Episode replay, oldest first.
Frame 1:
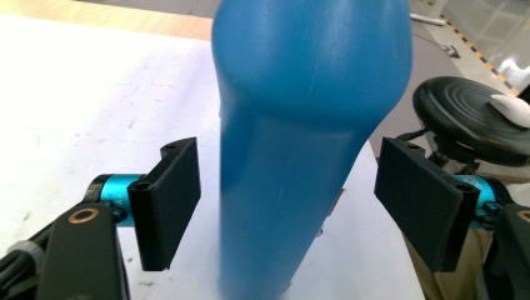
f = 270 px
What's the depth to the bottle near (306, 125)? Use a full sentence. In this image, the depth of the bottle near (306, 125) is roughly 6.7 cm.
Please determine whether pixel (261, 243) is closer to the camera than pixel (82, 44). yes
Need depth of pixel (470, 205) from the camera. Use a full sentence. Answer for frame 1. The camera depth at pixel (470, 205) is 7.0 cm.
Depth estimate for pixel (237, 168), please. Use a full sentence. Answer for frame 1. From the lens, pixel (237, 168) is about 6.8 cm away.
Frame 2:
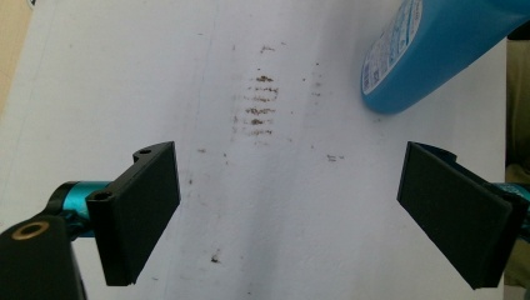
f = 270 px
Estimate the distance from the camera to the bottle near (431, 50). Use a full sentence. The camera sees the bottle near (431, 50) at a depth of 16.4 cm.
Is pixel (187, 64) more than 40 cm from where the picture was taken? no
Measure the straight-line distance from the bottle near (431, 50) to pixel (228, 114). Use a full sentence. The Euclidean distance from the bottle near (431, 50) to pixel (228, 114) measures 17.6 cm.
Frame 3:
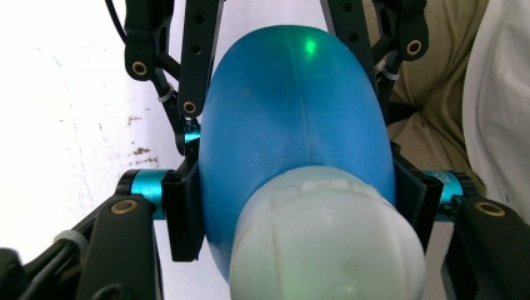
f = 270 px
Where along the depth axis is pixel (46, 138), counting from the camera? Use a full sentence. From the lens, pixel (46, 138) is about 27.3 cm away.
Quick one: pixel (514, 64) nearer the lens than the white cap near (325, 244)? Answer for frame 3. no
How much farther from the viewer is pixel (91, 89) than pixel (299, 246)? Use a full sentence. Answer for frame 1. Pixel (91, 89) is farther from the camera than pixel (299, 246) by 19.4 cm.
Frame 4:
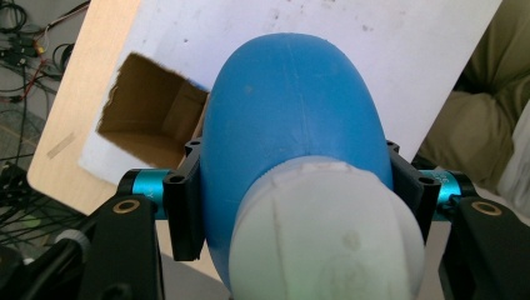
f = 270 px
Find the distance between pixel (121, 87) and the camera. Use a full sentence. The range from the camera to pixel (121, 87) is 29.4 cm.
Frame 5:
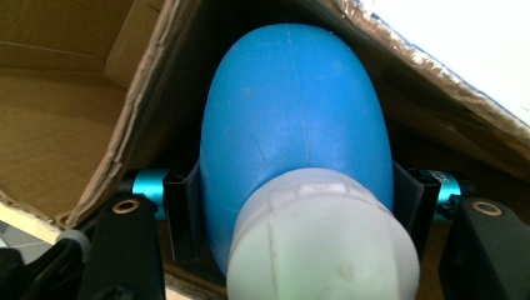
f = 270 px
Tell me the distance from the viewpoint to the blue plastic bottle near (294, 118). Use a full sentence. From the viewpoint of this photo, the blue plastic bottle near (294, 118) is 7.6 cm away.
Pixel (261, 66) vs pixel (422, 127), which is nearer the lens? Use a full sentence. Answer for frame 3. In the comparison between pixel (261, 66) and pixel (422, 127), the closer to the camera is pixel (261, 66).
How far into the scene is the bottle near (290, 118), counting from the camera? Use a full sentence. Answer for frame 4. The bottle near (290, 118) is at a depth of 7.9 cm.
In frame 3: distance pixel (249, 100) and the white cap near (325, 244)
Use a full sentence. Pixel (249, 100) and the white cap near (325, 244) sit about 4.1 cm from each other.
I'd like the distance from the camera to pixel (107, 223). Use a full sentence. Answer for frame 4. The depth of pixel (107, 223) is 6.5 cm.
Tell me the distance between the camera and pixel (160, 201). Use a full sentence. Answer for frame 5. From where the picture was taken, pixel (160, 201) is about 7.9 cm away.
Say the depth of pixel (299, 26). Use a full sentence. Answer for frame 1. The distance from the camera to pixel (299, 26) is 6.1 cm.
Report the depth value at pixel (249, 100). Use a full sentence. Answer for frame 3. The distance between the lens and pixel (249, 100) is 7.3 cm.
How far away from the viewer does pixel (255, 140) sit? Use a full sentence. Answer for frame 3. The z-distance from the camera to pixel (255, 140) is 7.2 cm.
